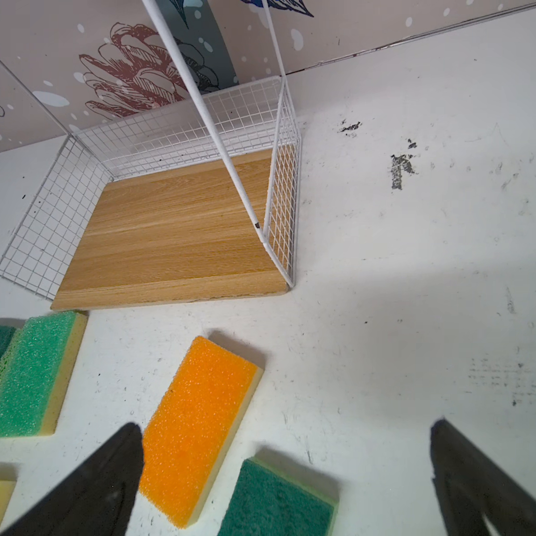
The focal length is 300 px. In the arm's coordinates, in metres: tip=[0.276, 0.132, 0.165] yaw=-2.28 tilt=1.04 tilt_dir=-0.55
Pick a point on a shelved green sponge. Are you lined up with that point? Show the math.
Shelved green sponge: at (32, 391)
Spot straight below the gripper: (339, 449)
Offset right in the picture ≈ -0.300 m
Offset up in the picture ≈ 0.051 m
Picture right, in the arm's axes = (cos(yaw), sin(yaw)) = (cos(-2.28), sin(-2.28)) = (-0.651, -0.759)
Picture up, in the arm's axes = (-sin(yaw), cos(yaw)) = (0.759, -0.651)
Move = offset right * picture right + offset up * picture up = -0.300 * (-0.651, -0.759) + 0.051 * (0.759, -0.651) = (0.234, 0.194) m
Goal = tip + move = (0.276, 0.132) + (0.234, 0.194) = (0.510, 0.326) m
Length of the move = sqrt(0.234^2 + 0.194^2) = 0.304 m
Lined up (within 0.02 m)? 0.304 >= 0.02, so no
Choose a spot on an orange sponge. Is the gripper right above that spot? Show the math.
Orange sponge: at (196, 419)
Spot straight below the gripper: (339, 449)
Offset right in the picture ≈ -0.113 m
Offset up in the picture ≈ 0.021 m
Picture right, in the arm's axes = (cos(yaw), sin(yaw)) = (cos(-2.28), sin(-2.28)) = (-0.651, -0.759)
Picture up, in the arm's axes = (-sin(yaw), cos(yaw)) = (0.759, -0.651)
Move = offset right * picture right + offset up * picture up = -0.113 * (-0.651, -0.759) + 0.021 * (0.759, -0.651) = (0.090, 0.072) m
Goal = tip + move = (0.276, 0.132) + (0.090, 0.072) = (0.366, 0.204) m
Length of the move = sqrt(0.090^2 + 0.072^2) = 0.115 m
Lined up (within 0.02 m)? 0.115 >= 0.02, so no
